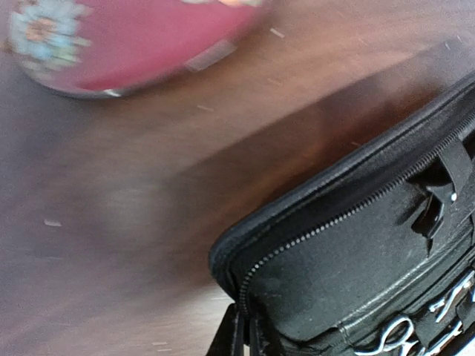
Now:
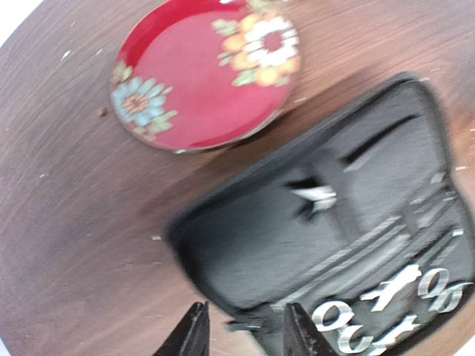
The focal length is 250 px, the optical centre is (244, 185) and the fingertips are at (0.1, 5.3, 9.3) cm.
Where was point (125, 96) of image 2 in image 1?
[31, 20]
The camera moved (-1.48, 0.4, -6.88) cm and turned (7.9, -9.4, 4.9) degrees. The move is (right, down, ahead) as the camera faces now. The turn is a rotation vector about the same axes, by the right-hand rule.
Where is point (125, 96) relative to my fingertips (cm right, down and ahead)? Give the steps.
Same point in image 1: (31, 20)
Lens distortion: too large to triangulate
Depth by eye ≈ 18.5 cm
Right of the camera ≈ -9.9 cm
Down from the camera ≈ -7.4 cm
Offset = (right, down, depth) − fingertips = (-9.9, -7.4, 18.5) − (0.1, 5.3, 9.3) = (-10.0, -12.7, 9.2) cm
Between the fingers? no
